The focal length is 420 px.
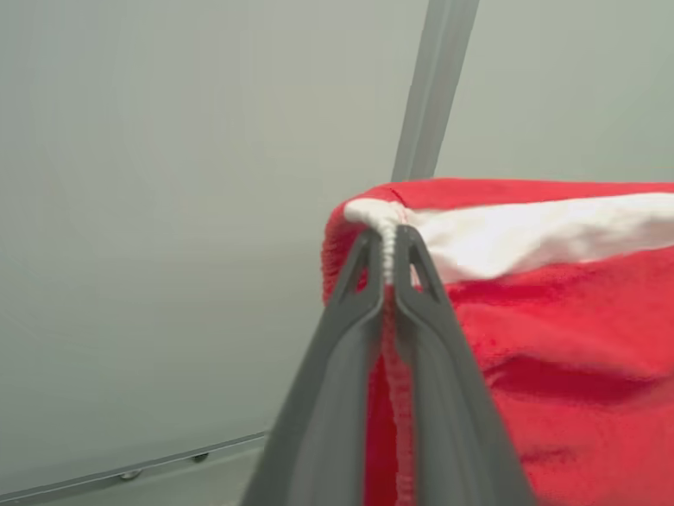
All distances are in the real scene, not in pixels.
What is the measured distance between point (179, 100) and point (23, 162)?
5.21 inches

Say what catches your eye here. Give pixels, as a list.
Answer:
- white band [641,222]

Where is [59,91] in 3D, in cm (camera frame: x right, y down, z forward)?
(-21.4, -12.6, 33.1)

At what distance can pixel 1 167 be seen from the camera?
1.143 feet

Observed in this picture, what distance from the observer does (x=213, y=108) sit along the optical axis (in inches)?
14.77

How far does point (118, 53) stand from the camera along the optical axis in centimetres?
32.8

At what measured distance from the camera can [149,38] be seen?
32.8 centimetres

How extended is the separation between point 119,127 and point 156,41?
0.257 feet

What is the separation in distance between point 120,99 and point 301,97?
0.151m

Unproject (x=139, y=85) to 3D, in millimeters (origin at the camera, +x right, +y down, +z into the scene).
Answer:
(-161, -137, 346)

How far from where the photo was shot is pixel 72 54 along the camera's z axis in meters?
0.319

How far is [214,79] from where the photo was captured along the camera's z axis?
361 mm

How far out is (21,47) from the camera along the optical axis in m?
0.307

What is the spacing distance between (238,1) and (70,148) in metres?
0.184

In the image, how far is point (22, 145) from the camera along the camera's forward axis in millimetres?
344
